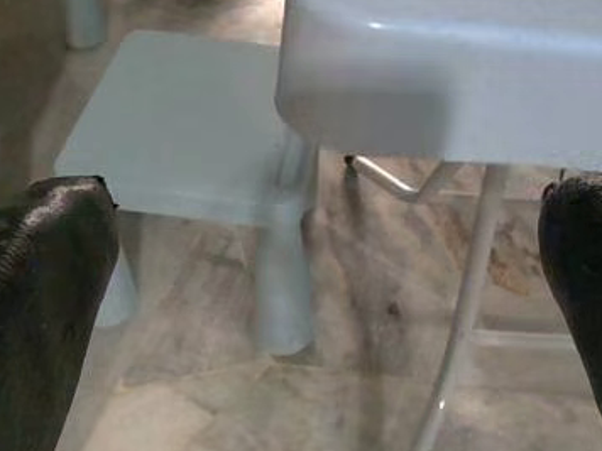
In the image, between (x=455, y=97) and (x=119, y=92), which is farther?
(x=119, y=92)

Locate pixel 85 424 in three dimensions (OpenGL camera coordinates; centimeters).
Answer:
(-27.1, -24.9, -86.7)

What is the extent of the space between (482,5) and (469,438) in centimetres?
80.1

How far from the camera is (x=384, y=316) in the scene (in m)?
0.984

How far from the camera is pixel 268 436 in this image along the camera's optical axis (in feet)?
2.865

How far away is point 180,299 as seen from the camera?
98.2 centimetres

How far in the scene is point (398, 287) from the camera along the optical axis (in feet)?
3.334

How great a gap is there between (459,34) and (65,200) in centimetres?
10.8

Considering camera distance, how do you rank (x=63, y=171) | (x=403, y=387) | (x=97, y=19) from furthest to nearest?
(x=97, y=19) > (x=403, y=387) > (x=63, y=171)

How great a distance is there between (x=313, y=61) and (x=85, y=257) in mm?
98

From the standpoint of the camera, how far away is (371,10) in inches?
6.36

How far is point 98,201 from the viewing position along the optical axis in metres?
0.098

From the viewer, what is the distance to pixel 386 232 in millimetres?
1077

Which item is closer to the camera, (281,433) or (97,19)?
(281,433)

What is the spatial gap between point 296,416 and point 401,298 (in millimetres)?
234

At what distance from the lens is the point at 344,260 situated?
104.0cm

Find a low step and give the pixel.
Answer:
[181, 119]

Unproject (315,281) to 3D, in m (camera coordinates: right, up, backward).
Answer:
(0.020, -0.080, -1.013)
